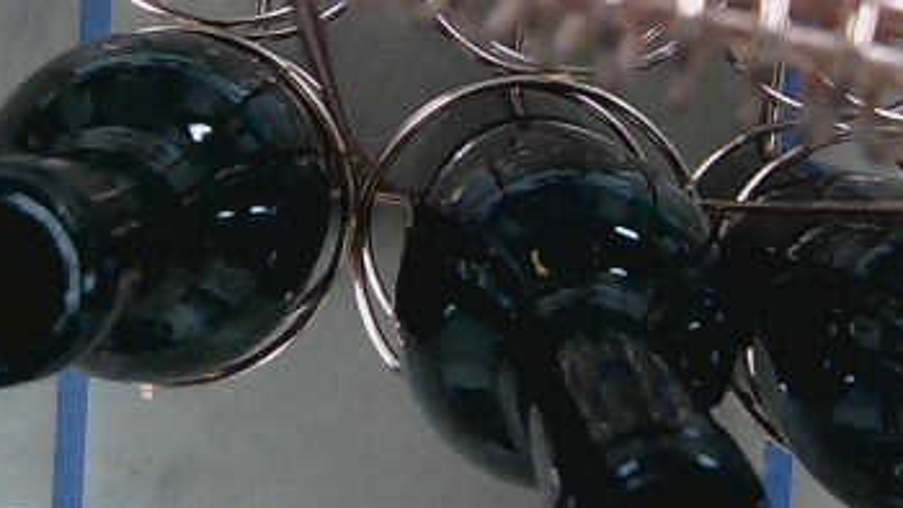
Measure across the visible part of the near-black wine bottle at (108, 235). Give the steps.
Physical size ≈ 6.9 cm
Opposite edges: (106, 40), (111, 378)
Size in the image = sqrt((111 - 106)^2 + (378 - 40)^2) = 338 px
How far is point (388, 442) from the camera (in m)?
0.40
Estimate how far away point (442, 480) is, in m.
0.40
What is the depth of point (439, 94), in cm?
39.9
